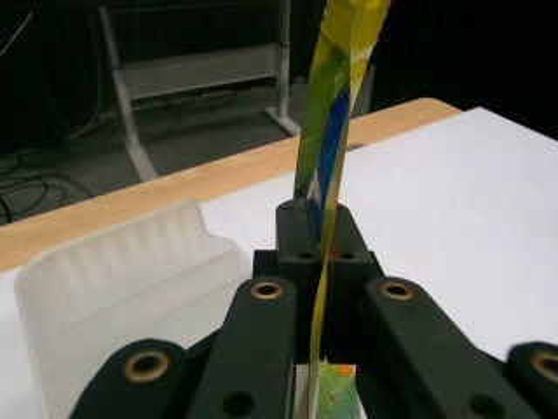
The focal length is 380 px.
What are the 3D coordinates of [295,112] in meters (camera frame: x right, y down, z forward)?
(0.087, -0.514, 2.004)

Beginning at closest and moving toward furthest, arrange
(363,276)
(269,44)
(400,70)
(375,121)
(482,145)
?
(363,276) → (482,145) → (375,121) → (400,70) → (269,44)

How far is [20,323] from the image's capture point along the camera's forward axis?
296 mm

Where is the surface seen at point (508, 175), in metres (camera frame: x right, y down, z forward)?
(0.287, -0.043, 0.473)

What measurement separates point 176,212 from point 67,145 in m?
1.728

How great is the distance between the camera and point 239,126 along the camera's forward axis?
72.63 inches

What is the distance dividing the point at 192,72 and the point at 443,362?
5.632ft

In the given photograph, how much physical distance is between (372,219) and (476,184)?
0.507 feet

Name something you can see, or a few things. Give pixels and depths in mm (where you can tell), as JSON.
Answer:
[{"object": "ribbed translucent container", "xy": [121, 278], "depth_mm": 270}, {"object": "pouch", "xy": [330, 123]}]

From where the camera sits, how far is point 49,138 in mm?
1461

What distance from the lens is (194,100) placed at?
2048 mm

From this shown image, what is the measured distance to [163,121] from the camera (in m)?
1.864

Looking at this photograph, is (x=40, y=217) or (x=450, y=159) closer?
(x=40, y=217)

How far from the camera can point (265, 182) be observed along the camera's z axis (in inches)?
17.57

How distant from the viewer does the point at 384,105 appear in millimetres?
1498

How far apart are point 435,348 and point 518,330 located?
0.314 m

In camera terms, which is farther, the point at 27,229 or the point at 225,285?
the point at 27,229

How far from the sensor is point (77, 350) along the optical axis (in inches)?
8.56
